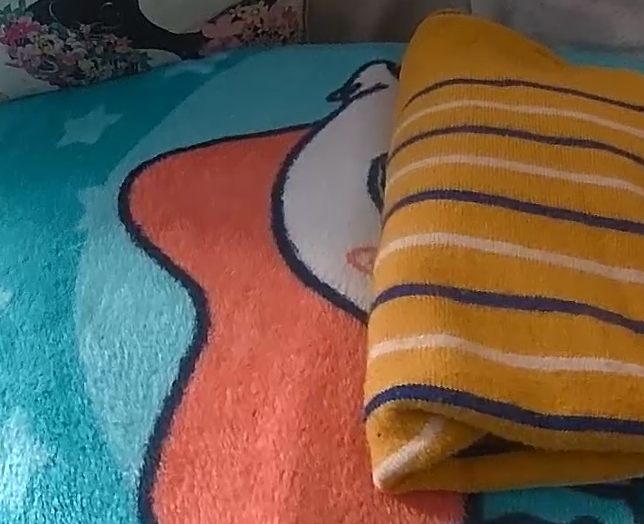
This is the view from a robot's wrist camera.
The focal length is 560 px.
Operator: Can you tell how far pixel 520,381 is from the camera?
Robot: The depth is 17.4 centimeters.
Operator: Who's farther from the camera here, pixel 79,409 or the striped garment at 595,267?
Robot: Pixel 79,409 lies farther out.
